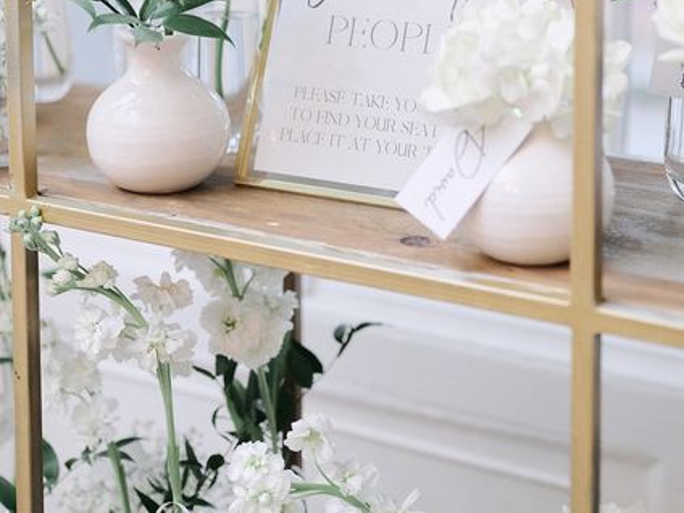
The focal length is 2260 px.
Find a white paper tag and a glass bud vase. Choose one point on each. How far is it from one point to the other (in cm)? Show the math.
White paper tag: pixel (458, 173), depth ≈ 134.8 cm
Glass bud vase: pixel (236, 25), depth ≈ 160.7 cm
Offset across the image ≈ 17.1 cm
Depth offset = 160.7 − 134.8 = 25.9 cm
Straight-line distance = √(offset across the image² + depth offset²) = √(17.1² + 25.9²) = 31.0 cm
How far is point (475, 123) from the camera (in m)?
1.343
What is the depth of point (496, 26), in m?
1.326
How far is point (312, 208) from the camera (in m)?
1.449
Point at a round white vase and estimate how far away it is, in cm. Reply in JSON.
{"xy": [157, 123], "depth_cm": 145.4}
